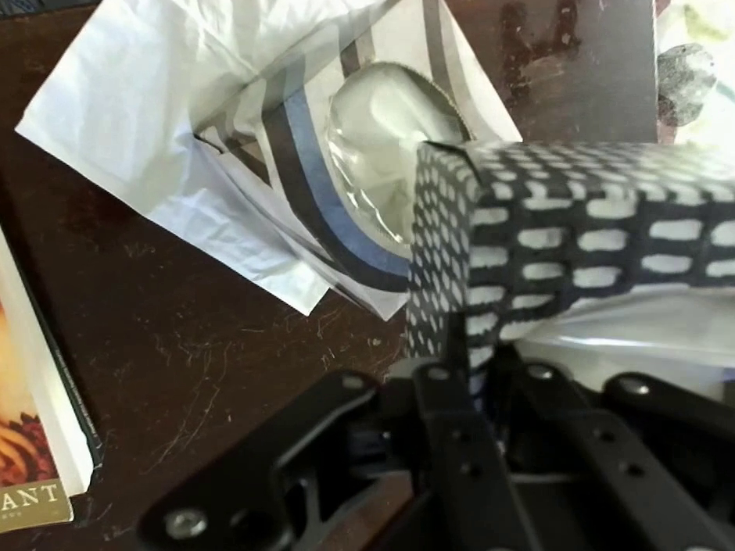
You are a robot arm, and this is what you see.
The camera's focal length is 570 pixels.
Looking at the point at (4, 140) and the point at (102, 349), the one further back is the point at (102, 349).
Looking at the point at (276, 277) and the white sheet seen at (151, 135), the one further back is the point at (276, 277).
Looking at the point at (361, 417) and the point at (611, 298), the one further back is the point at (611, 298).
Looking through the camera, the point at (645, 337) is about 0.139m away.
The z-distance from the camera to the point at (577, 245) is 0.129m.
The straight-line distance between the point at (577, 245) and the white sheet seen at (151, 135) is 0.281m.
